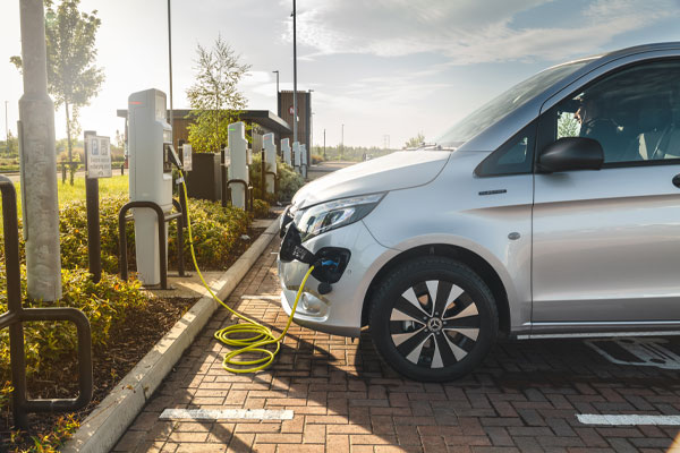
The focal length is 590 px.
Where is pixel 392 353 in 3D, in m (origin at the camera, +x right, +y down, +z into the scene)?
(0.34, 0.82, 3.80)

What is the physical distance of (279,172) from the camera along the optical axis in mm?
18703

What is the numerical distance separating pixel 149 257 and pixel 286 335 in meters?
2.00

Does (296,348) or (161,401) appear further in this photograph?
(296,348)

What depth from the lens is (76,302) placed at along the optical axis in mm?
4004

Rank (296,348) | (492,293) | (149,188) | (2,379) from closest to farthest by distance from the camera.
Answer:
(2,379), (492,293), (296,348), (149,188)

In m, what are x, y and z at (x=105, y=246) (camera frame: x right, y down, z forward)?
(-2.82, 0.24, 7.12)

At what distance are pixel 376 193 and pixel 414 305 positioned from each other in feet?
2.47

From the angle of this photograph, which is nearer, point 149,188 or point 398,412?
point 398,412

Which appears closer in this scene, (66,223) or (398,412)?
(398,412)

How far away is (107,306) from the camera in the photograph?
14.1 ft

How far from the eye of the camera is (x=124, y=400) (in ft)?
10.9

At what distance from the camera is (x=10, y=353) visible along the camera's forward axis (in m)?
2.87

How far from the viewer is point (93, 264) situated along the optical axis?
4535 millimetres

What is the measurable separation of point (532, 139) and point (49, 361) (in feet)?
11.0

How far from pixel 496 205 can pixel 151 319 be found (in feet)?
9.76

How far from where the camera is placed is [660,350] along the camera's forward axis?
15.1 feet

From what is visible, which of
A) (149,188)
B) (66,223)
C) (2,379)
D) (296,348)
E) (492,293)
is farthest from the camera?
(66,223)

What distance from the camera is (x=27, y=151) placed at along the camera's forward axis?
3.50m

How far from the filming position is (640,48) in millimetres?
3883

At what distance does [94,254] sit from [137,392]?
1.46m

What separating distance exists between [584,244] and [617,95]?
3.53ft

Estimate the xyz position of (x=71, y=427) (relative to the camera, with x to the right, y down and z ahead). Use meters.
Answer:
(-1.34, 1.01, 2.96)
